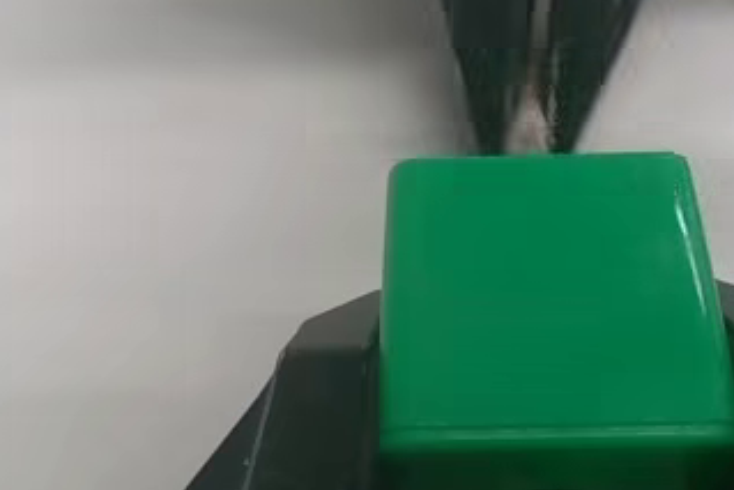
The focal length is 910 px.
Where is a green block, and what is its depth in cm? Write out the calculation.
Position in the image: (553, 323)
Edge pixels: (380, 359), (727, 351)
Size in the image = √((727 - 380)² + (359 - 351)²) = 347 px
True size ≈ 2.8 cm
Depth = focal length × true size / size in the image = 910 × 2.8 / 347 = 7.3 cm
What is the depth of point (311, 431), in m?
0.065
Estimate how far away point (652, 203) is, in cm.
8.1
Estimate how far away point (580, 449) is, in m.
0.069
